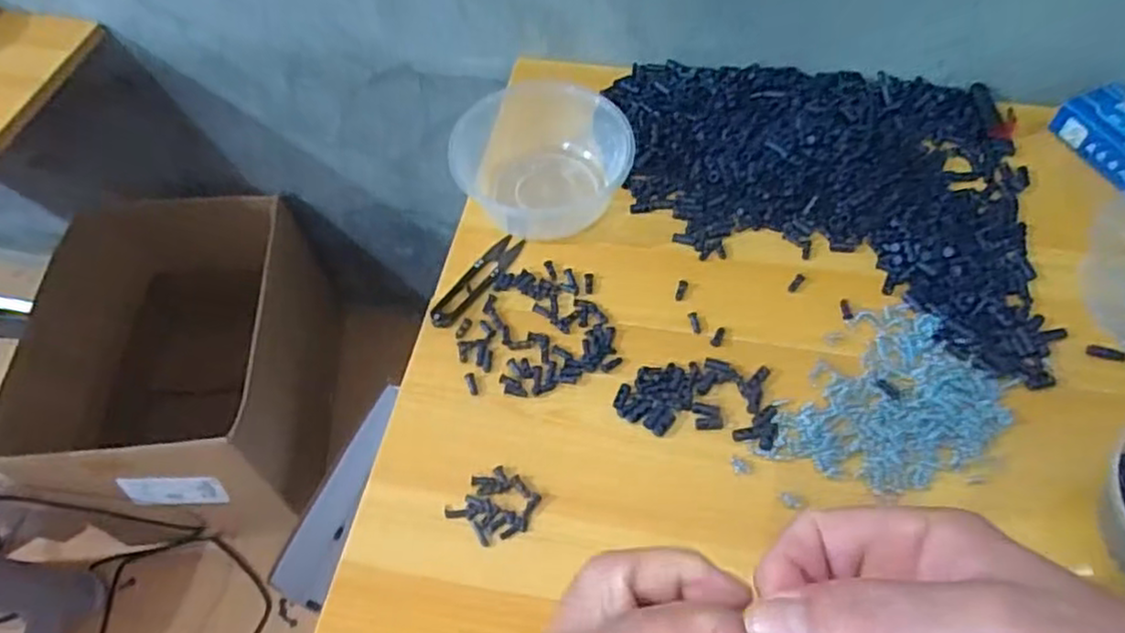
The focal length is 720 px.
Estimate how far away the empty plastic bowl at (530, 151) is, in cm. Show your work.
Endpoints: (447, 157), (634, 157)
True span ≈ 15.1 cm
Apparent span = 634 - 447 = 187 px
Distance from the camera = focal length × true span / apparent span = 720 × 15.1 / 187 = 58.1 cm
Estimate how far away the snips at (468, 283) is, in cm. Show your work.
Endpoints: (520, 240), (435, 326)
True span ≈ 9.4 cm
Apparent span = √((520 - 435)² + (326 - 240)²) = 121 px
Distance from the camera = focal length × true span / apparent span = 720 × 9.4 / 121 = 55.9 cm
